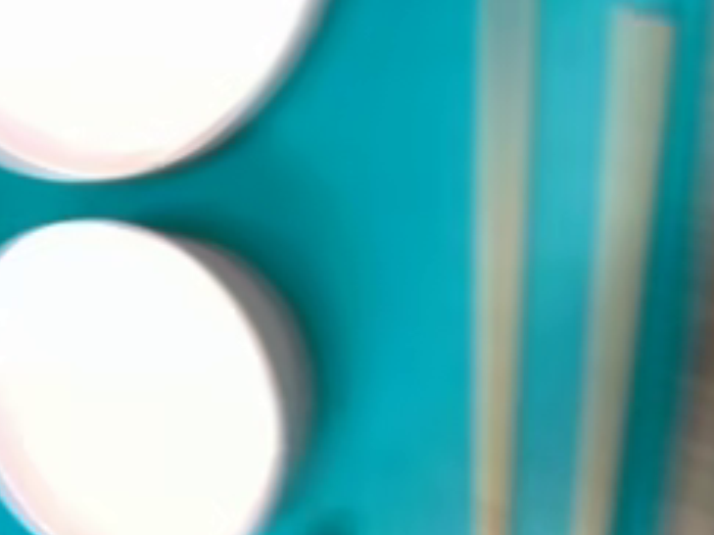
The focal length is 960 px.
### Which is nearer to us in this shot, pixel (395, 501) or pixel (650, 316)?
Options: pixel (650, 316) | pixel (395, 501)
pixel (650, 316)

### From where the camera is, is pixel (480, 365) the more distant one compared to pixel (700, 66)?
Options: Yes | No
Yes

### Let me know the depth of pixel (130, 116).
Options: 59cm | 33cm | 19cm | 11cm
33cm

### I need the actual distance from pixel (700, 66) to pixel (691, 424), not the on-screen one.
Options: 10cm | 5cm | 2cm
10cm

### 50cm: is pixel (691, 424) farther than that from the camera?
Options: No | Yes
No

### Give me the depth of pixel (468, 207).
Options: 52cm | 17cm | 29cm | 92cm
29cm

